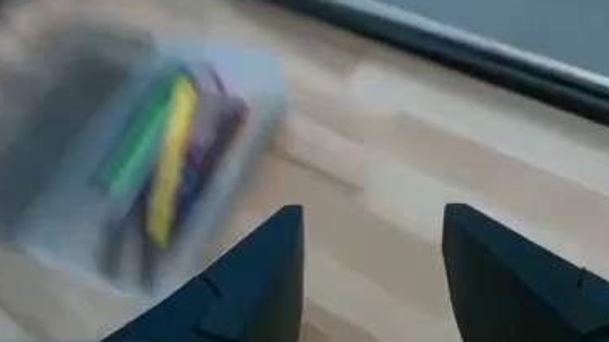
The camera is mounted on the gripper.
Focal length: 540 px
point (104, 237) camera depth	0.44 meters
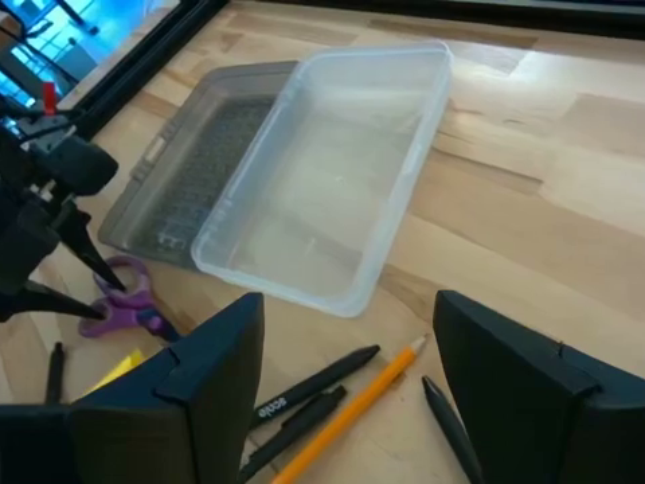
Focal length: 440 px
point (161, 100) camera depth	0.54 meters
